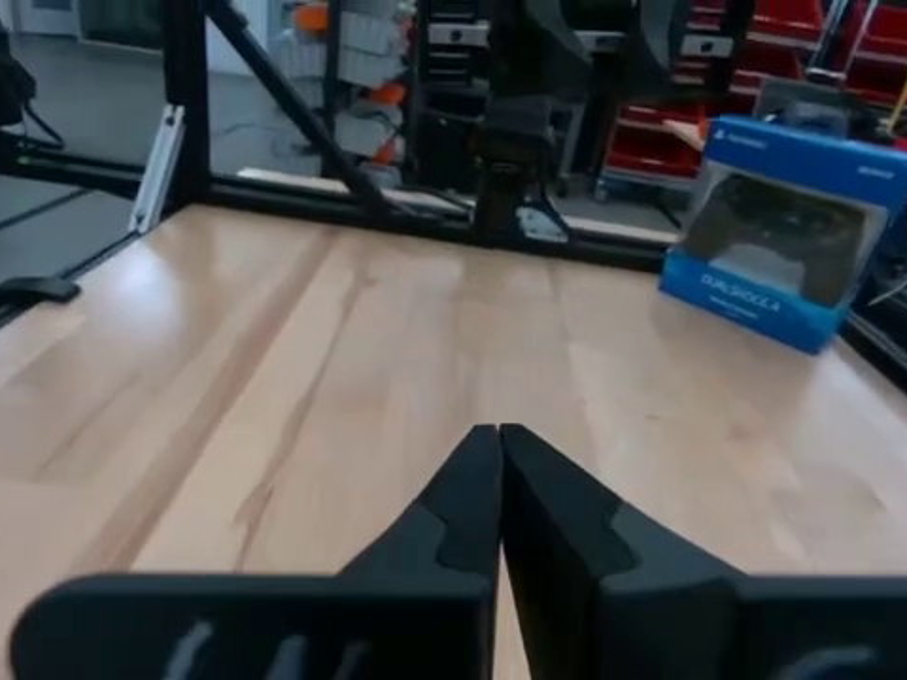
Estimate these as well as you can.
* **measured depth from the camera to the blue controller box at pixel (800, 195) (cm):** 55.1
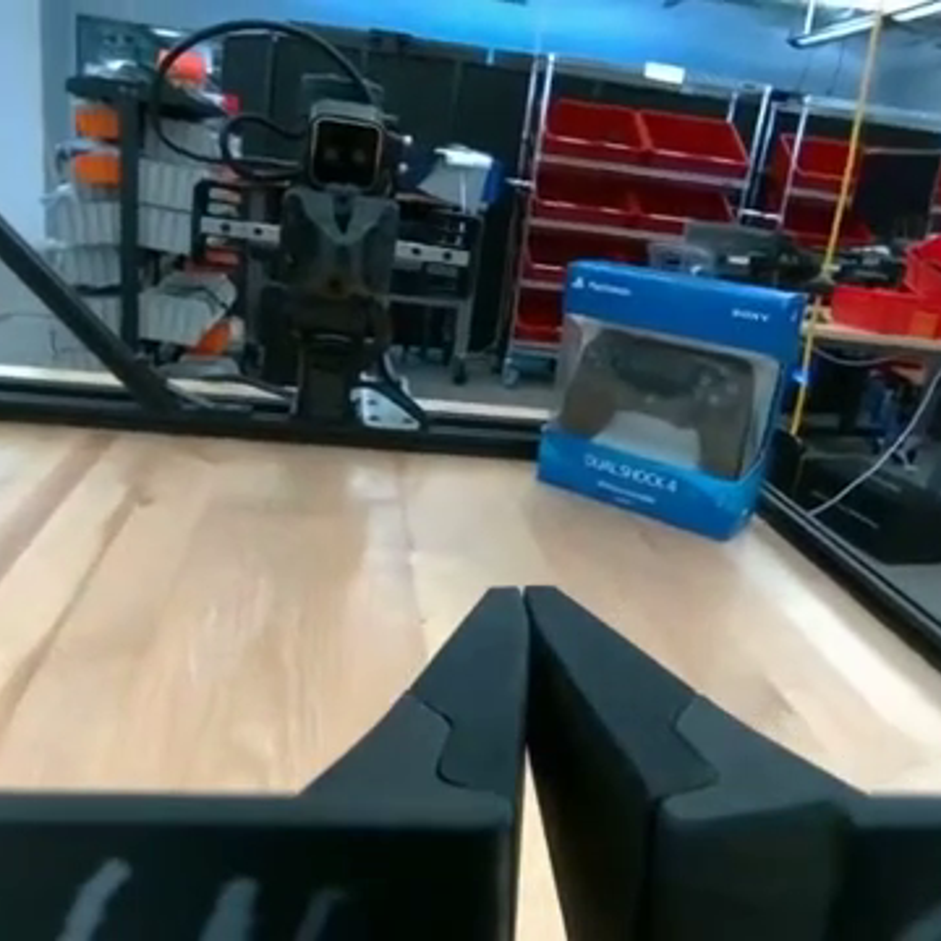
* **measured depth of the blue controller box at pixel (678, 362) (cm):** 63.5
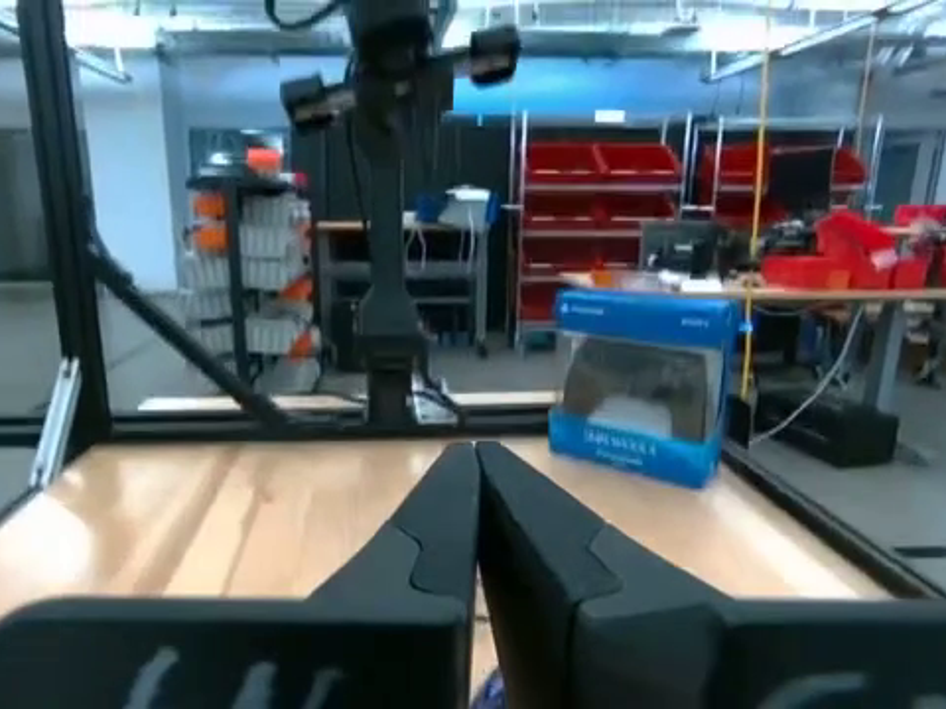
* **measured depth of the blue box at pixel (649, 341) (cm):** 62.9
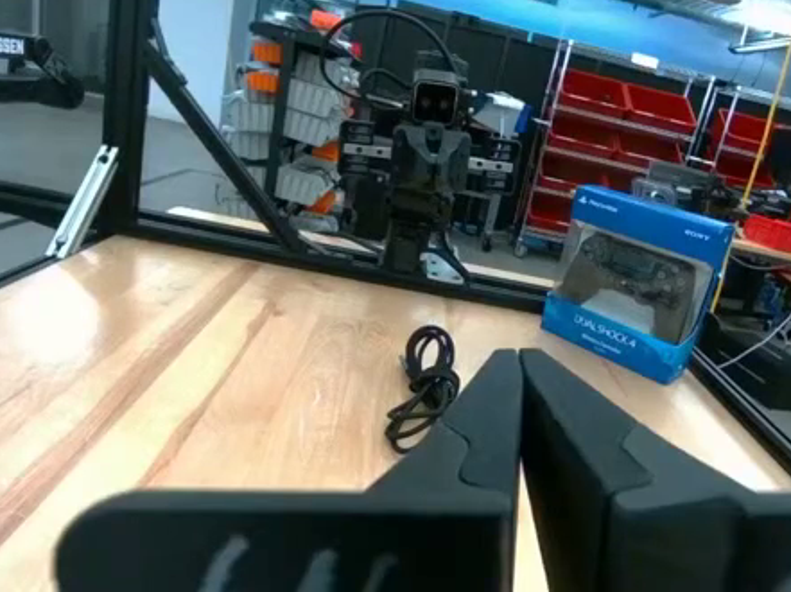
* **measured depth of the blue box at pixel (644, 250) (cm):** 64.3
